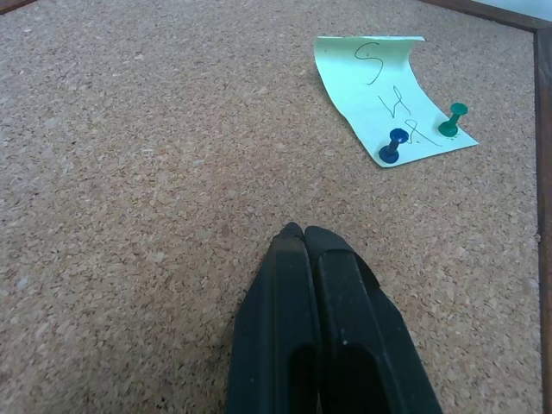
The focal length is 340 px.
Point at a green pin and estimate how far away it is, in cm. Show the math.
Pixel: (452, 120)
Edge pixels: (444, 135), (463, 104)
Apparent size = √((463 − 444)² + (135 − 104)²) = 36 px
Actual size ≈ 1.4 cm
Distance = focal length × actual size / apparent size = 340 × 1.4 / 36 = 13.2 cm
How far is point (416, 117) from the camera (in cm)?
15.1
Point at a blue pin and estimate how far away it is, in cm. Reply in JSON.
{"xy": [396, 145], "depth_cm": 12.8}
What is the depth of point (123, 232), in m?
0.10
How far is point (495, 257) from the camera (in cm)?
11.1
